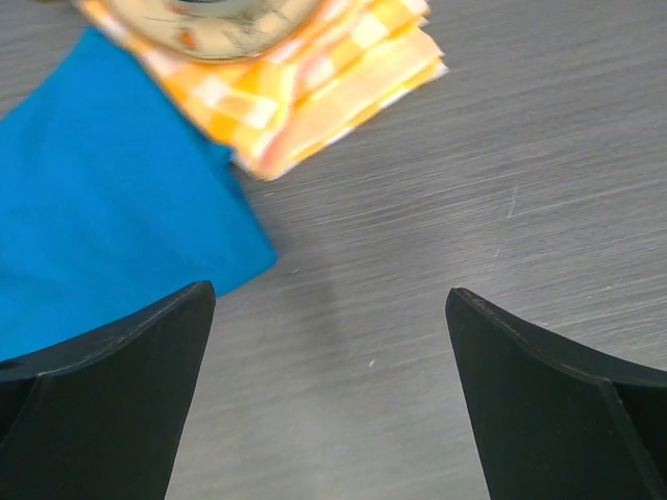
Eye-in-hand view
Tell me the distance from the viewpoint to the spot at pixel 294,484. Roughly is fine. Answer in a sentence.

The depth at the spot at pixel 294,484 is 299 millimetres.

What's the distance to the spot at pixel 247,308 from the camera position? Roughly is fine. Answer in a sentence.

The spot at pixel 247,308 is at a depth of 314 millimetres.

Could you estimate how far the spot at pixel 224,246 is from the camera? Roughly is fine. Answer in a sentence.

The distance between the lens and the spot at pixel 224,246 is 291 millimetres.

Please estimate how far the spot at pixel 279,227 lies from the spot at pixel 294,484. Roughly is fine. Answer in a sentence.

The 3D distance between the spot at pixel 279,227 and the spot at pixel 294,484 comes to 193 millimetres.

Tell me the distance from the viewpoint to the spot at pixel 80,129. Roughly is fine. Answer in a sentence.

The depth at the spot at pixel 80,129 is 303 millimetres.

